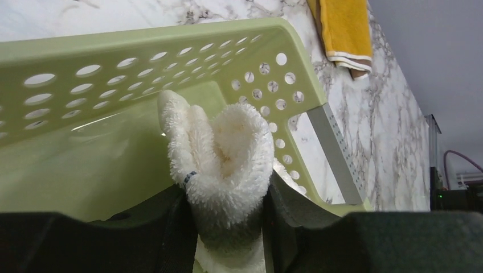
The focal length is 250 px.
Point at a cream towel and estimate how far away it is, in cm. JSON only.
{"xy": [224, 148], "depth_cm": 11.3}
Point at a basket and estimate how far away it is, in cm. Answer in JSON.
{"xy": [142, 51], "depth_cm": 10.3}
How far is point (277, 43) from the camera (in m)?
0.17
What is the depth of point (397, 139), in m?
0.53
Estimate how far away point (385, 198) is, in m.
0.42
